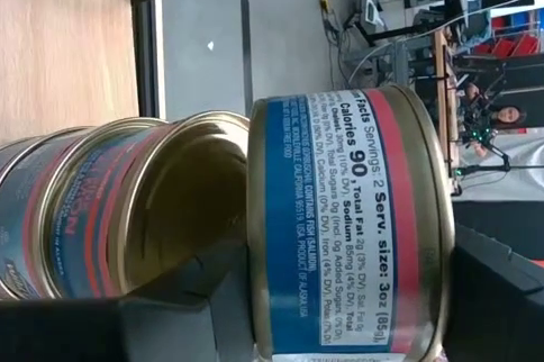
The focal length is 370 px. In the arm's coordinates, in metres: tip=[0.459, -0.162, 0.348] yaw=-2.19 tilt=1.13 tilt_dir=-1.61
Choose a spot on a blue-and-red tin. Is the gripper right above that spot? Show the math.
Blue-and-red tin: pixel (348, 226)
Going straight down, the gripper lands at: (13, 220)
Offset right in the picture ≈ -0.028 m (measured in the arm's xy plane; from this camera angle, the point appears right of the landing spot)
Offset up in the picture ≈ 0.000 m
Picture right, in the arm's axes = (cos(yaw), sin(yaw)) = (cos(-2.19), sin(-2.19)) = (-0.580, -0.814)
Picture up, in the arm's axes = (-sin(yaw), cos(yaw)) = (0.814, -0.580)
Move = offset right · picture right + offset up · picture up = -0.028 · (-0.580, -0.814) + 0.000 · (0.814, -0.580) = (0.016, 0.023) m
Target = tip + move = (0.459, -0.162) + (0.016, 0.023) = (0.475, -0.139) m
Distance to move = √(0.016² + 0.023²) = 0.028 m
Lined up (within 0.02 m)? 0.028 ≥ 0.02, so no
